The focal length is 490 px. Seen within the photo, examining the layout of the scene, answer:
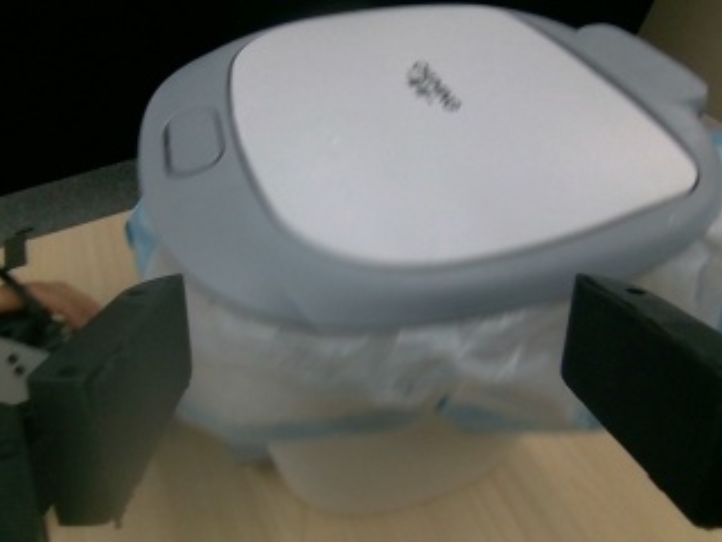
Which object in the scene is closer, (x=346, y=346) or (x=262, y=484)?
(x=346, y=346)

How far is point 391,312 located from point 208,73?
0.477ft

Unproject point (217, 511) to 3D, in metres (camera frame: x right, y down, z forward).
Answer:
(-0.096, 0.161, 0.323)

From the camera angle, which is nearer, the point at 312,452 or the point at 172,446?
the point at 312,452

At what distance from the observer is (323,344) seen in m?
0.14

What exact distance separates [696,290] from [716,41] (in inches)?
68.55

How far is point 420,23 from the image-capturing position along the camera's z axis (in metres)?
0.24

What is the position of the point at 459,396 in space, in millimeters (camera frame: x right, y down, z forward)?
(29, 37, 147)

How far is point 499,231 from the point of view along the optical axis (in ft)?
0.48

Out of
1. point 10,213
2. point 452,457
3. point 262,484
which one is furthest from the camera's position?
point 10,213

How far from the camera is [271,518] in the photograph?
322 mm

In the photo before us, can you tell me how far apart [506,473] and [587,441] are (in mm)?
68

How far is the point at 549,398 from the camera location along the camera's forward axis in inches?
6.06

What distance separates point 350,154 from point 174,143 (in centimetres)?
6.6

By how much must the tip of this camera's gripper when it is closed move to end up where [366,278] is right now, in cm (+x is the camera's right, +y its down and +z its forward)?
(-0.1, -0.4, 2.2)

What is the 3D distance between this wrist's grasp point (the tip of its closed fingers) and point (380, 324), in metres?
0.02

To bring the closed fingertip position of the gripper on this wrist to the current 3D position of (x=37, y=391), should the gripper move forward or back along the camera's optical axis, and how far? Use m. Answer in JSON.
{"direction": "back", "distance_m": 0.053}

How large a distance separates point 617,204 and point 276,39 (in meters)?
0.17

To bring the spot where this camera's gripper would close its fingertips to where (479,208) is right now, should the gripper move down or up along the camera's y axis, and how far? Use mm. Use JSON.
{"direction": "up", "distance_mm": 26}

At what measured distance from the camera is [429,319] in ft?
0.44

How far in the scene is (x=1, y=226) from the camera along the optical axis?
147.7 centimetres

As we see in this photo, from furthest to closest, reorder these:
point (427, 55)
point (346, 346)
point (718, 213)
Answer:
1. point (427, 55)
2. point (718, 213)
3. point (346, 346)

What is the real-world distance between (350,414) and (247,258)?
0.06 m

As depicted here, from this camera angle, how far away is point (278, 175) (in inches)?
6.40

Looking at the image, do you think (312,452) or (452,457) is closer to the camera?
(312,452)

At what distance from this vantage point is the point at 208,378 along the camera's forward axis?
0.504ft

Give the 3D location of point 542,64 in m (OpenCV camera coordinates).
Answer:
(0.076, -0.087, 0.211)
